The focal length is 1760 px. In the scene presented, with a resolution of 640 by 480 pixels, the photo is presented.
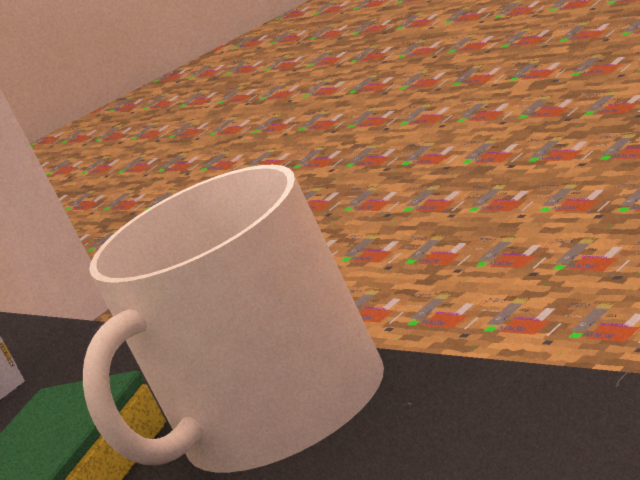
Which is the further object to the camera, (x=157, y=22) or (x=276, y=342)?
(x=157, y=22)

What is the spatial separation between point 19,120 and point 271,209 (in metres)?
3.66

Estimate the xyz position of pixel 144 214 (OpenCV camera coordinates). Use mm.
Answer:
(-72, -10, 724)

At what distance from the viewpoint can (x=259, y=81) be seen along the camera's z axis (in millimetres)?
3880

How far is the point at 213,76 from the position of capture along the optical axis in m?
4.09

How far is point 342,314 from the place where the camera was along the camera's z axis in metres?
0.69

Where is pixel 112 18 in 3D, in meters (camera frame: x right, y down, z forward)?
(-0.500, -0.534, 4.245)

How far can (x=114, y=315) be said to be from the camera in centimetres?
68.3

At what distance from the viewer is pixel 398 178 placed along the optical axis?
116.13 inches

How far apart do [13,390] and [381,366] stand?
23.6 cm

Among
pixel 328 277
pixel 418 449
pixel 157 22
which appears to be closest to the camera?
pixel 418 449

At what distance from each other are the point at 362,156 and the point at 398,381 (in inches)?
96.16

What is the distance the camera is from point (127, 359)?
83.9 cm

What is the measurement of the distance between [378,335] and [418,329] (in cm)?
6.6

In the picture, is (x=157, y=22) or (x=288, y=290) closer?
(x=288, y=290)

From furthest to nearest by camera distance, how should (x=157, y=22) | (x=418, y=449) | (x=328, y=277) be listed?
(x=157, y=22) → (x=328, y=277) → (x=418, y=449)

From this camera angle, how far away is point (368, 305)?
2.53m

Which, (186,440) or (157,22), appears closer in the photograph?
(186,440)

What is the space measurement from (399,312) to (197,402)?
1.79 meters

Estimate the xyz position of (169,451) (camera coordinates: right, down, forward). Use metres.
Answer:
(-0.057, 0.080, 0.671)

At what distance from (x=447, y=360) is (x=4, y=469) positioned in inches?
7.21

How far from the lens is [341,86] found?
3.58 metres

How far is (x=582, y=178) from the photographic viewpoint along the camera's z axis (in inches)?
102.94
